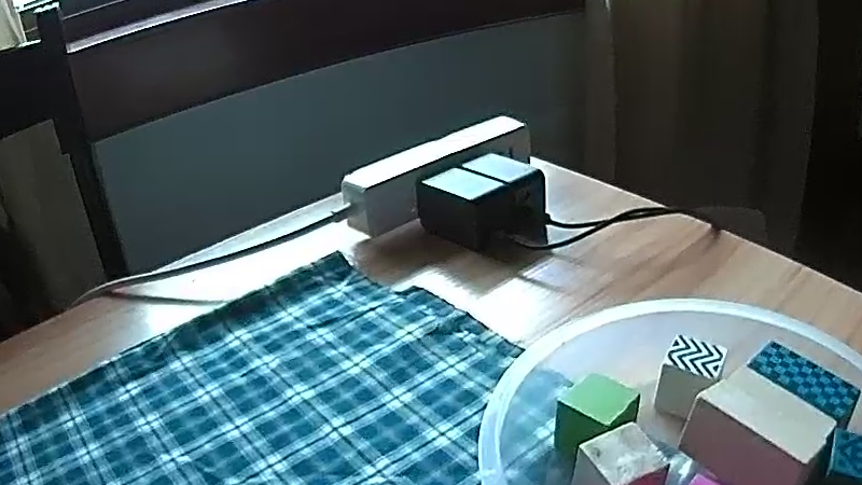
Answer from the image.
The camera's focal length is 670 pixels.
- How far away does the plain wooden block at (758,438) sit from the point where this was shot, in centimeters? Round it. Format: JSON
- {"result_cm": 23}
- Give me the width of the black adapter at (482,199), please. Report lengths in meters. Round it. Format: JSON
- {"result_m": 0.10}
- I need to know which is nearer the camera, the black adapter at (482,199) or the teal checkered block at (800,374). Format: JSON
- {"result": "teal checkered block"}
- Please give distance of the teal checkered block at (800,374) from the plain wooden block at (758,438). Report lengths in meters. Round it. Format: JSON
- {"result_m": 0.07}
